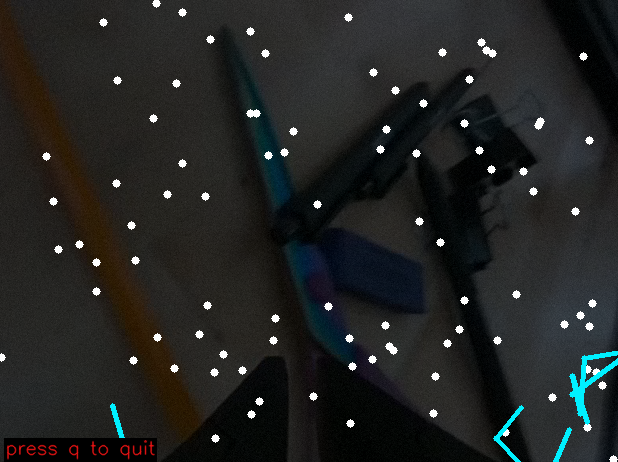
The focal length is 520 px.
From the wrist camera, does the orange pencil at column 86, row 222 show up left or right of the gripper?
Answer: Left
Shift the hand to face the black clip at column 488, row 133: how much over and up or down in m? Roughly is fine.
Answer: Right 0.10 meters, up 0.04 meters
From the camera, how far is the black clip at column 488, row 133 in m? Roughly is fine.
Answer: Approximately 0.24 meters
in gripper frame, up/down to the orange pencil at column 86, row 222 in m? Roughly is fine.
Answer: Up 0.03 meters
